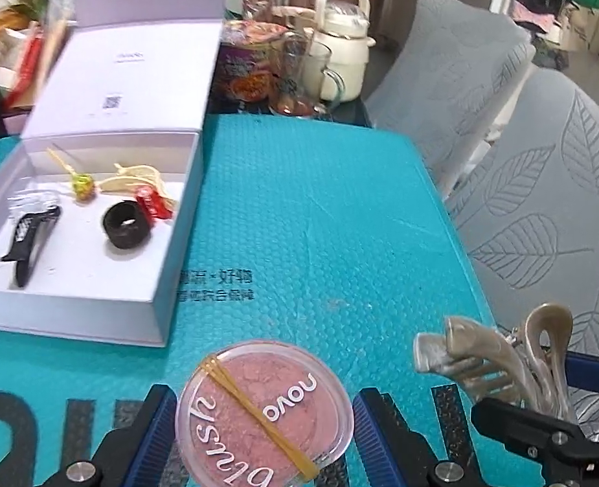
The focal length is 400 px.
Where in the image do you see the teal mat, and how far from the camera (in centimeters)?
[327, 241], 39.1 centimeters

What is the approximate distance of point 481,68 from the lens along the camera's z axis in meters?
0.646

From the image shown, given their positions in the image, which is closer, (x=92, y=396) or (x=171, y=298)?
(x=92, y=396)

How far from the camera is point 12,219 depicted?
35.8cm

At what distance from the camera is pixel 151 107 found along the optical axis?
0.406 metres

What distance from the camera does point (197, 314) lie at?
31.4 cm

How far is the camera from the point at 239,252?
0.367 meters

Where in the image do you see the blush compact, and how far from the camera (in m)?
[266, 426], 0.106 m

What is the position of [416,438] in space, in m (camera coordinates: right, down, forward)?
(0.030, 0.047, 0.088)

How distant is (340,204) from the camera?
1.409 feet

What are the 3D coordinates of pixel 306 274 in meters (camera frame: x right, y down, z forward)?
(0.006, 0.028, 0.358)

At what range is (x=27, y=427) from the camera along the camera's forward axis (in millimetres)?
220

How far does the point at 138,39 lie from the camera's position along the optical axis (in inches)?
17.97

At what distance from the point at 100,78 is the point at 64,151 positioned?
4.13 inches

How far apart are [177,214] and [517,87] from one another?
0.607 m

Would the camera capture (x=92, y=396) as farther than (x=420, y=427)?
No

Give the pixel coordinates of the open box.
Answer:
[56, 300]

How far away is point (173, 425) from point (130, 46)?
504 millimetres

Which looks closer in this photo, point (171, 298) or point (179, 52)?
point (171, 298)

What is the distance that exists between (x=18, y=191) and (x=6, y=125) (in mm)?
177
